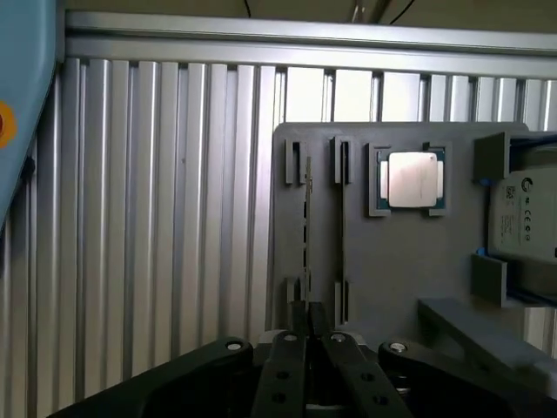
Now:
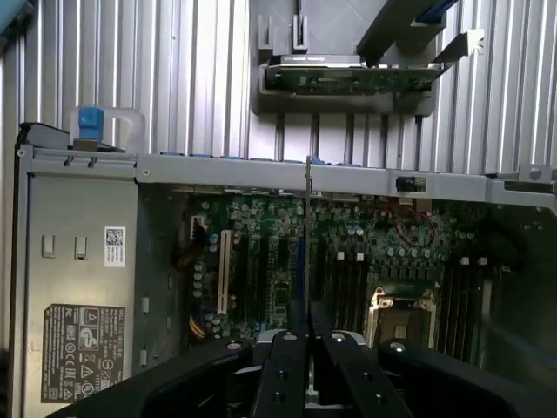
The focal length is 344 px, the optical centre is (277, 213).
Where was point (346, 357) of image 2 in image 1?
on the gripper
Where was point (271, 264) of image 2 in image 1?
out of view
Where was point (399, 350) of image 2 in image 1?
on the gripper
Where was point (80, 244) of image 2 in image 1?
out of view
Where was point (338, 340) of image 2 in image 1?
on the gripper
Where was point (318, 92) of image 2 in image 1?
hidden
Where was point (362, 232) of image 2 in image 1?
out of view
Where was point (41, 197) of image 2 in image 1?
out of view
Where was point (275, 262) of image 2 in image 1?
out of view
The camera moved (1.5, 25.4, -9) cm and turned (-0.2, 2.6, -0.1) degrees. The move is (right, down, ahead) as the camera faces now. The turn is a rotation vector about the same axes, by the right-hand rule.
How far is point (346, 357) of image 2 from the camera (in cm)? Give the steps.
Same point in image 1: it moves with the camera, so can't triangulate
Depth by eye ≈ 9.5 cm
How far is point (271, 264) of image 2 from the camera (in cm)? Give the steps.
Same point in image 1: out of view, so can't triangulate
Depth by eye ≈ 36.8 cm
